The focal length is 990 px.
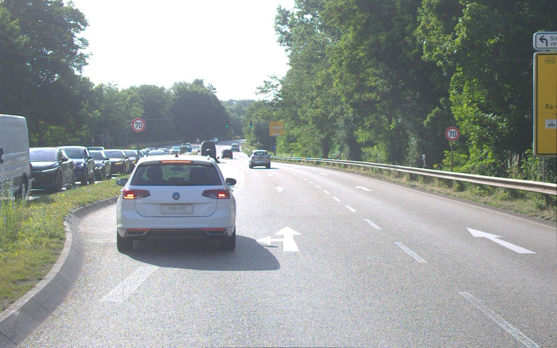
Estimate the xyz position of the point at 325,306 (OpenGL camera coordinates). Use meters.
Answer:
(0.48, -1.33, -9.77)

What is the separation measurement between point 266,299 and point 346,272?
2.26 m

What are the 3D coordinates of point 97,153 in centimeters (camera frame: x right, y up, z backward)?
(-740, 68, -4093)

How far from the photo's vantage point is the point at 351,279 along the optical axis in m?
11.7

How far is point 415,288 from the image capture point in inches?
434

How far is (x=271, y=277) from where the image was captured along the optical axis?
39.3 ft

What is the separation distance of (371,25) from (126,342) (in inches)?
2098

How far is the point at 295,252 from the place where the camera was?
1495cm

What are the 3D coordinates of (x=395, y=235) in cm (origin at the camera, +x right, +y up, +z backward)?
(214, -116, -1789)

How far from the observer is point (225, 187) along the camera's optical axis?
45.0ft

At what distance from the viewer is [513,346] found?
25.7 feet

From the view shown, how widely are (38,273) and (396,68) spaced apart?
152 feet

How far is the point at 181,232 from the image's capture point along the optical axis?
1349cm

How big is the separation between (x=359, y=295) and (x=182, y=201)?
3751mm

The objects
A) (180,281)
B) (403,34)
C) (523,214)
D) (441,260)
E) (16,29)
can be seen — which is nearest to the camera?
(180,281)

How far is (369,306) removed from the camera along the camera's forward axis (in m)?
9.74

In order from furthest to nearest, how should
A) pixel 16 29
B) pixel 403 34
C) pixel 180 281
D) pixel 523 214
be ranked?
pixel 16 29 > pixel 403 34 > pixel 523 214 > pixel 180 281

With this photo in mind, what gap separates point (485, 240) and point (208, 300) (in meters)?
8.23

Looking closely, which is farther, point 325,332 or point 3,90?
point 3,90

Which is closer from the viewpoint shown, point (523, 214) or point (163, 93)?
point (523, 214)

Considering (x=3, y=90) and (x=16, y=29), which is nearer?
(x=3, y=90)

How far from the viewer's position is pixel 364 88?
200 feet

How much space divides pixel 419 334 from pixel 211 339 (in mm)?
1753
